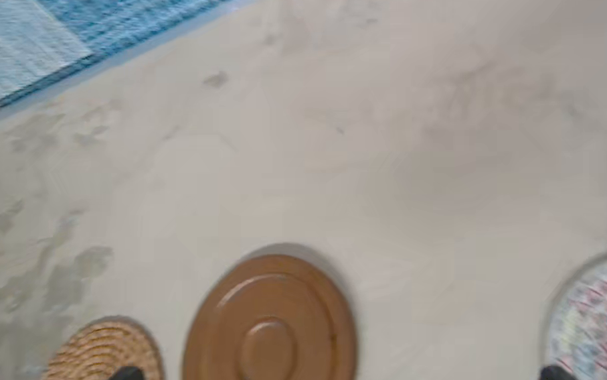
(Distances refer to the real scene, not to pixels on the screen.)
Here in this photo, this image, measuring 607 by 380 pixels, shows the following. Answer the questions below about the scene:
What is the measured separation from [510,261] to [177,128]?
0.273 meters

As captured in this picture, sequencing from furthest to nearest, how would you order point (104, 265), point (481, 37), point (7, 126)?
point (7, 126) > point (104, 265) > point (481, 37)

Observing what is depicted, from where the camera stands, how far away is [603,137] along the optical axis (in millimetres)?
248

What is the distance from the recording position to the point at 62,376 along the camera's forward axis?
33.5 cm

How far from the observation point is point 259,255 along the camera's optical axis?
0.312 meters

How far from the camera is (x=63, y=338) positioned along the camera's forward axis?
0.352 meters

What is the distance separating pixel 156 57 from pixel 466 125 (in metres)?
0.295

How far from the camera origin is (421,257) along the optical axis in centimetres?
26.6

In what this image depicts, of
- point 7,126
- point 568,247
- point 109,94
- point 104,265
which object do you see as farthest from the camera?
point 7,126

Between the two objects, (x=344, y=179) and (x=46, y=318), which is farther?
(x=46, y=318)

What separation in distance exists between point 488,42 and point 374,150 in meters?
0.107

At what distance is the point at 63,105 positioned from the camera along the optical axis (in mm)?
456

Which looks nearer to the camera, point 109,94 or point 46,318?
point 46,318

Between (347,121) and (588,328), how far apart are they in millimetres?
185

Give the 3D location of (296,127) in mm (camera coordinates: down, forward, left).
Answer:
(-45, 337, 4)

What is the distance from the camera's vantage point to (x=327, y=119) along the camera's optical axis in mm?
329

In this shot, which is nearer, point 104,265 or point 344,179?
point 344,179

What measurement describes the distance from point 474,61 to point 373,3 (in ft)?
0.329

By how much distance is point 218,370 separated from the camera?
0.939 feet

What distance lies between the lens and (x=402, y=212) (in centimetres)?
28.1

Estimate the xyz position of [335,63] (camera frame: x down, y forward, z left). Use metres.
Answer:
(-0.093, 0.344, -0.026)

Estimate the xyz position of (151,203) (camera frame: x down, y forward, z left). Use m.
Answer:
(0.008, 0.366, 0.116)

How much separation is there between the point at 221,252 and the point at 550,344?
0.208 metres
